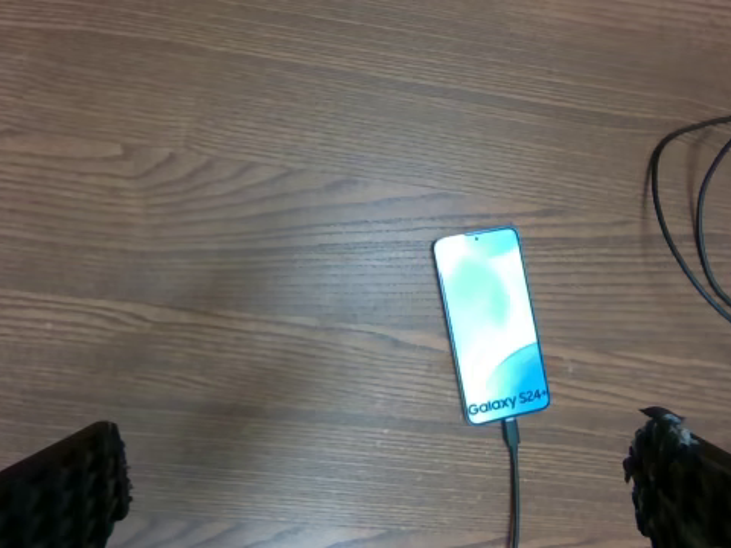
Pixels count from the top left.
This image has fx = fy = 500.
[request] With the gripper opened to 0.03 m, will the phone fit between the fingers?
[reply] Nope
[request] How long is the phone, as best you can tell? (Unit: metres) Round it.
[reply] 0.16 m
[request] Please report the distance between the lens and the phone. (Unit: metres) Round it.
[reply] 0.41 m
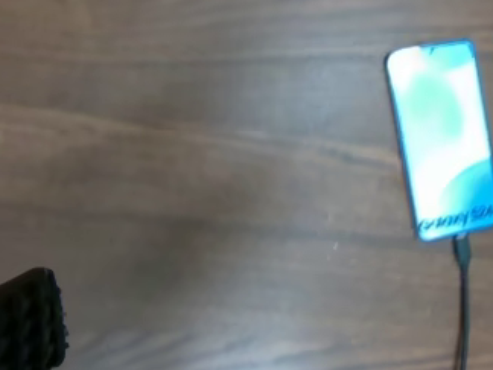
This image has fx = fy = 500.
[request] Please report the distance between the lens and the phone. (Unit: metres) Round it.
[reply] 0.40 m
